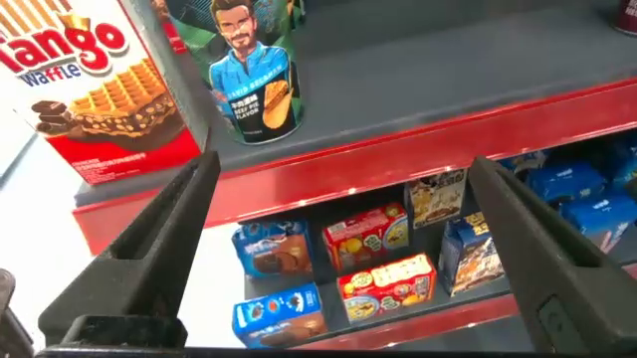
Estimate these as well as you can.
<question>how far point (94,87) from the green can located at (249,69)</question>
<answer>99 millimetres</answer>
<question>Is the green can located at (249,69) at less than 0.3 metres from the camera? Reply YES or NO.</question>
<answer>YES</answer>
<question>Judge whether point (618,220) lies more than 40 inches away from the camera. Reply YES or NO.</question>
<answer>NO</answer>
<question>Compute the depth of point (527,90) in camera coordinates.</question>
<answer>255 millimetres</answer>
